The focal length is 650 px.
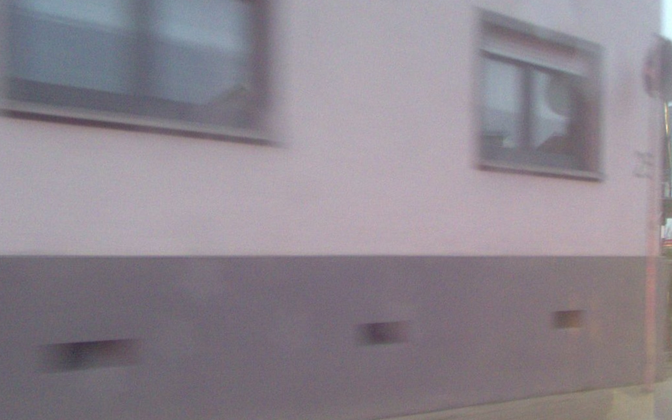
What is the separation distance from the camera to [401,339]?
545 cm

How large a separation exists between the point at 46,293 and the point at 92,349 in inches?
19.9

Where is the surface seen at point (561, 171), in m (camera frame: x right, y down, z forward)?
(2.32, -0.37, 6.77)

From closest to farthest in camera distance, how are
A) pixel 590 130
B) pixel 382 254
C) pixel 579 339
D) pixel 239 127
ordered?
pixel 239 127 → pixel 382 254 → pixel 579 339 → pixel 590 130

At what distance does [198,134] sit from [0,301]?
166cm

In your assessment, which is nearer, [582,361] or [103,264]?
[103,264]

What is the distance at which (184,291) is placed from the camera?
4351 mm

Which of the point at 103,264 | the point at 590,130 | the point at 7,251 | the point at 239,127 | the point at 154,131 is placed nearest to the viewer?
the point at 7,251

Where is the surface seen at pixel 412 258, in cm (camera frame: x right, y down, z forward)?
(65, 40, 549)

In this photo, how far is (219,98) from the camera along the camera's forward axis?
484 centimetres

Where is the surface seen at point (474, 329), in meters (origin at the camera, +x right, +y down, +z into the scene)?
(1.25, 1.04, 5.86)

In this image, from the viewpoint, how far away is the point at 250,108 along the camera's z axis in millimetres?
4968

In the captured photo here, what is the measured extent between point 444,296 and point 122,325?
282 cm

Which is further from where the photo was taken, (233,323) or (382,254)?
(382,254)

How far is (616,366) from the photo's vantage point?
708 cm

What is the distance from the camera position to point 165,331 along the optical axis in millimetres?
4256

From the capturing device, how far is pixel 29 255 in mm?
3858

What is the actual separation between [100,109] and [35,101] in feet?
1.27

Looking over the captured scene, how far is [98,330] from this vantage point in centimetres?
403

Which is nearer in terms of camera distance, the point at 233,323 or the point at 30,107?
the point at 30,107

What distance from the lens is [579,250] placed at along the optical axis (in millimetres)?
6875

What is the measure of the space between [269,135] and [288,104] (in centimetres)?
34

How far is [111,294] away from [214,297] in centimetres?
70
